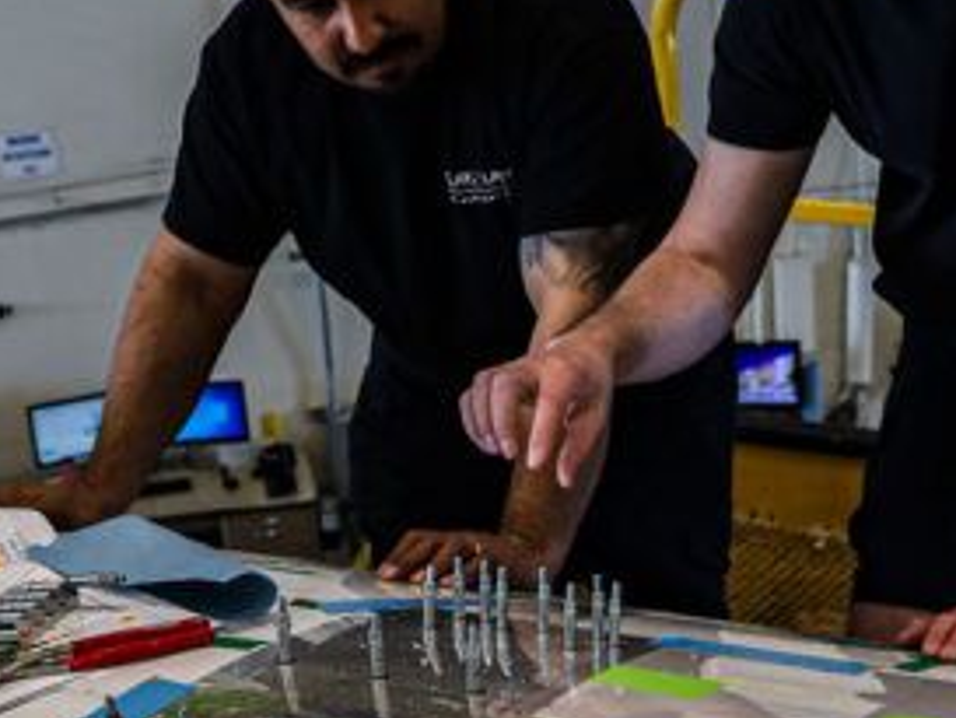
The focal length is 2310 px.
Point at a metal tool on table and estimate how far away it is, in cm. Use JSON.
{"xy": [92, 653], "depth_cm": 162.0}
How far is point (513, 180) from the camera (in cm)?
212.2
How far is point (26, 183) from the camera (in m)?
4.851
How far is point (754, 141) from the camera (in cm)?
193.4
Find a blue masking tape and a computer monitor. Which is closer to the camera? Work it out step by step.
Blue masking tape: at (761, 656), depth: about 158.2 cm
Computer monitor: at (85, 425), depth: about 496.8 cm
Comparison: 158.2 < 496.8
Answer: blue masking tape
